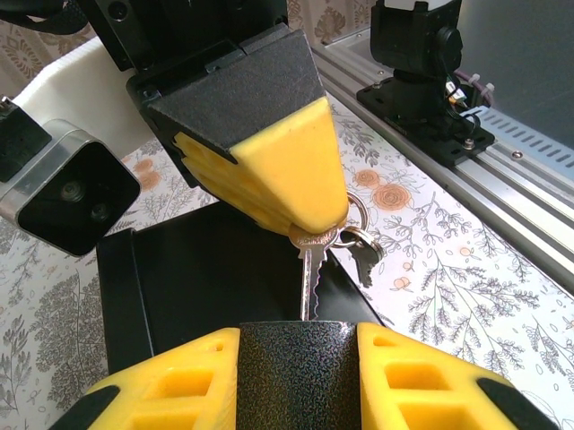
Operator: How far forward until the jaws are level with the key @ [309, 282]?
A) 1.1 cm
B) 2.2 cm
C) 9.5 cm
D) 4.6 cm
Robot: B
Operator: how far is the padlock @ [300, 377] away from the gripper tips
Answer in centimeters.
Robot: 1.5 cm
